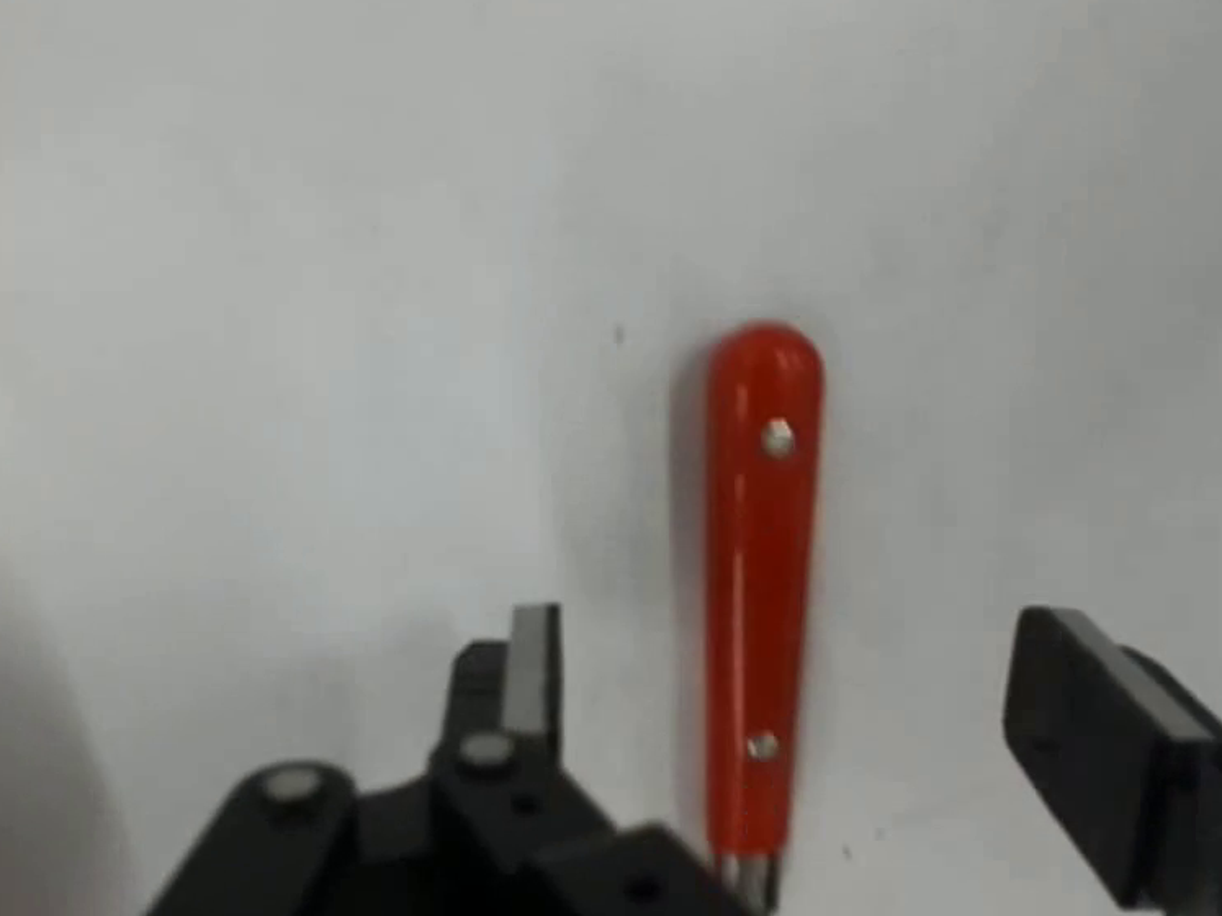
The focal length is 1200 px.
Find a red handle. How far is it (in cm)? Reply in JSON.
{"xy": [764, 362], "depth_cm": 17.6}
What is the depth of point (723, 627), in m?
0.187
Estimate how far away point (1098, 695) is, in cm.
14.5
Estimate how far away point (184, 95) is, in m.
0.163
